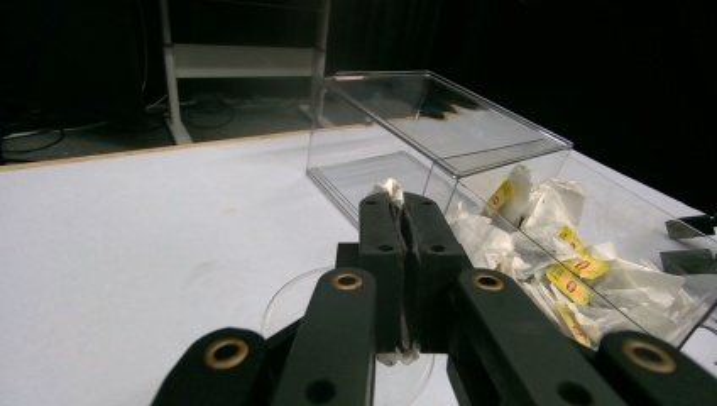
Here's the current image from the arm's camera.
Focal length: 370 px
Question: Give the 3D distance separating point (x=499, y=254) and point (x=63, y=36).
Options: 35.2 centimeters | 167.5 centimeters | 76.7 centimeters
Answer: 167.5 centimeters

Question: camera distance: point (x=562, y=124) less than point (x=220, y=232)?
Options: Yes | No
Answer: No

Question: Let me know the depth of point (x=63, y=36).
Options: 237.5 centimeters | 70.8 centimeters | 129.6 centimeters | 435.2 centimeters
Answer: 129.6 centimeters

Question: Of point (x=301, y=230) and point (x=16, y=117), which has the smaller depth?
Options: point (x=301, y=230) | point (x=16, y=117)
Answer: point (x=301, y=230)

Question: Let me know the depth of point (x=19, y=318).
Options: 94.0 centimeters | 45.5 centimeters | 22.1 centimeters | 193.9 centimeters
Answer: 22.1 centimeters

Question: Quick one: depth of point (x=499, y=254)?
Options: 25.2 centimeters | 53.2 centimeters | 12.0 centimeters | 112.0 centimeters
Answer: 25.2 centimeters

